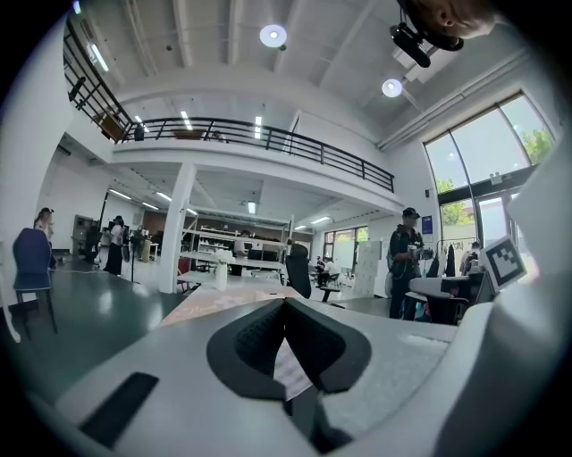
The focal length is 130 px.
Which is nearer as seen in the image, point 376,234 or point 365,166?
point 365,166

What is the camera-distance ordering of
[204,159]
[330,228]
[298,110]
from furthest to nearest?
[330,228] > [298,110] > [204,159]

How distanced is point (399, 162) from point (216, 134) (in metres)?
4.979

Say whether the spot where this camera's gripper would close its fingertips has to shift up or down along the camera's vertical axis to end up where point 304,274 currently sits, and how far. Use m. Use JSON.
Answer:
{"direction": "down", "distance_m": 0.444}

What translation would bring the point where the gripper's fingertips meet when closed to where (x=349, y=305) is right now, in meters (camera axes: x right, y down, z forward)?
(1.438, 1.612, 2.461)

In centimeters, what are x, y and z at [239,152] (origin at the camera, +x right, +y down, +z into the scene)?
(-74.0, -134.4, 208.5)

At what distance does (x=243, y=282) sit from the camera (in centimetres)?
223.2

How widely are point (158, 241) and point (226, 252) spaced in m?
6.974

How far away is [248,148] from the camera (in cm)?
212.9

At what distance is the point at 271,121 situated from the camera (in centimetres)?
439.2

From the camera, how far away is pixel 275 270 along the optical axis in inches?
117.08

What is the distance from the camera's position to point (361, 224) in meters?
4.227

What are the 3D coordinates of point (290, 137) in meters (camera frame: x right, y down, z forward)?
(0.162, -2.156, 2.764)

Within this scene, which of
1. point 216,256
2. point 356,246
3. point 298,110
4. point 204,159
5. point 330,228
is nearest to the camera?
point 216,256

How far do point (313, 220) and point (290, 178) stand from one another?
111.72 inches

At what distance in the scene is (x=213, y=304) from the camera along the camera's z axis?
0.554 meters

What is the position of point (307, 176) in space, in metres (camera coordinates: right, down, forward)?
(0.447, -1.006, 2.404)

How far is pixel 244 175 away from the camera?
2323 millimetres

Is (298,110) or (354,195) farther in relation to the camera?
(298,110)

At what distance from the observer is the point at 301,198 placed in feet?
12.183

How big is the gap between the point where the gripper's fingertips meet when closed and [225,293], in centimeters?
79.5

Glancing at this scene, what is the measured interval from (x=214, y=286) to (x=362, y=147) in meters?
4.724

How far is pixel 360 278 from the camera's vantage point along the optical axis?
11.565 ft

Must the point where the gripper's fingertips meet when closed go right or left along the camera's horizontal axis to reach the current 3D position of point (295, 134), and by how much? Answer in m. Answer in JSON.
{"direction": "right", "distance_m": 0.266}

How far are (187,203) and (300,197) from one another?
8.905ft

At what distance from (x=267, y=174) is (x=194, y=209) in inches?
54.56

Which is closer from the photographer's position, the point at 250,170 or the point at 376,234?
the point at 250,170
